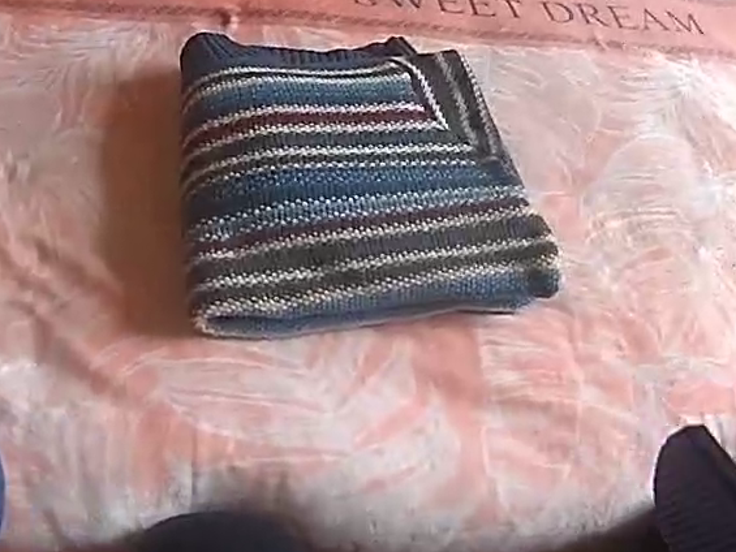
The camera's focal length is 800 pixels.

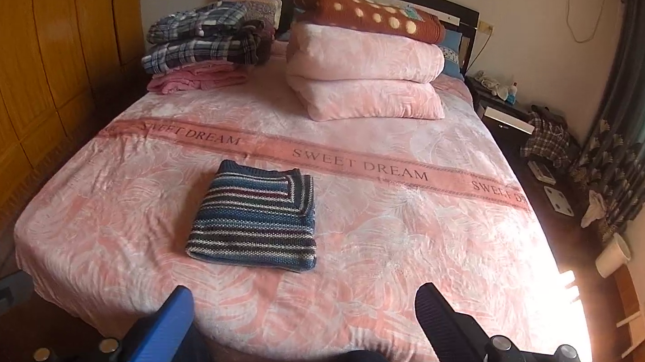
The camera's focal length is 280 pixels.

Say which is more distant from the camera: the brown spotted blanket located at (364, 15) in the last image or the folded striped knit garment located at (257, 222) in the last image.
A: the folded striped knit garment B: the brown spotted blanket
B
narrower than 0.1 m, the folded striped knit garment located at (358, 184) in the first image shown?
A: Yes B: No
B
